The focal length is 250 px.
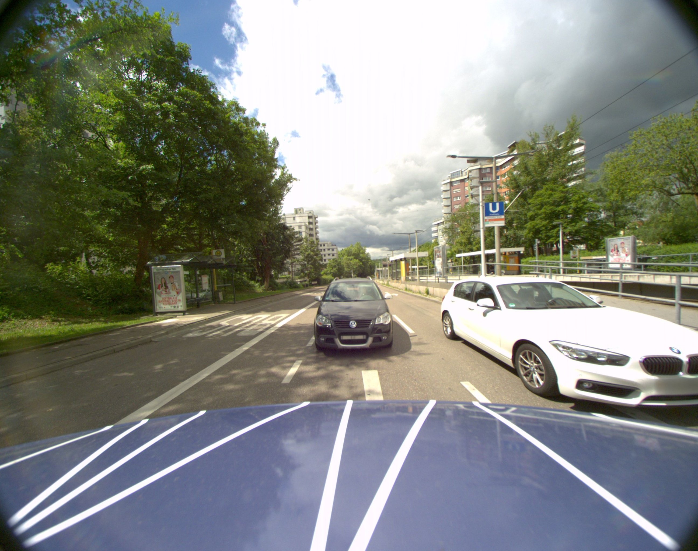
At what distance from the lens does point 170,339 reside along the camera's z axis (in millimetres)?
7310

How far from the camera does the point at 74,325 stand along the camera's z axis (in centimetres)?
1009

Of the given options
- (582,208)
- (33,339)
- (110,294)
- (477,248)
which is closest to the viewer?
(33,339)

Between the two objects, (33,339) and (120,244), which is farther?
(120,244)

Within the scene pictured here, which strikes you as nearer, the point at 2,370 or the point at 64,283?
the point at 2,370

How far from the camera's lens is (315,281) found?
48484 millimetres

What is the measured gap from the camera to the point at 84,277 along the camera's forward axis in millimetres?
14095

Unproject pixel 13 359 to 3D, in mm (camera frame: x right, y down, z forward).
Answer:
(-7404, 1782, 5394)

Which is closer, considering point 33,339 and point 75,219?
point 75,219

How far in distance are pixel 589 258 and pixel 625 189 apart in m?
7.73

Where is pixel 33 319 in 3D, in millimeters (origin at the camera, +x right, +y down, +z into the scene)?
(-12361, 1606, 9568)

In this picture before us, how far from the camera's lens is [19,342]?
690 centimetres

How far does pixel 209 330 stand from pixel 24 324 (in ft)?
24.2

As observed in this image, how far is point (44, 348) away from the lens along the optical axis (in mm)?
6143

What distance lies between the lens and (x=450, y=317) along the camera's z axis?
534 centimetres

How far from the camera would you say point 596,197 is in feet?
120

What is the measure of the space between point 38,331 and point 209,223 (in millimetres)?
7906

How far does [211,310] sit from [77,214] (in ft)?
23.1

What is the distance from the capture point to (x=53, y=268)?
18.4 m

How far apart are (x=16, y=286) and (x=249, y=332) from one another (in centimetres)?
1148

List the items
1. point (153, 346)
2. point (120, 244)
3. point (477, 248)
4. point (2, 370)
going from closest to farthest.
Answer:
point (2, 370)
point (153, 346)
point (120, 244)
point (477, 248)

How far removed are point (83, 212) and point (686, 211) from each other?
49290 millimetres

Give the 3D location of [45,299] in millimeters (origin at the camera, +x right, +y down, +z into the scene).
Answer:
(-13662, 927, 10971)
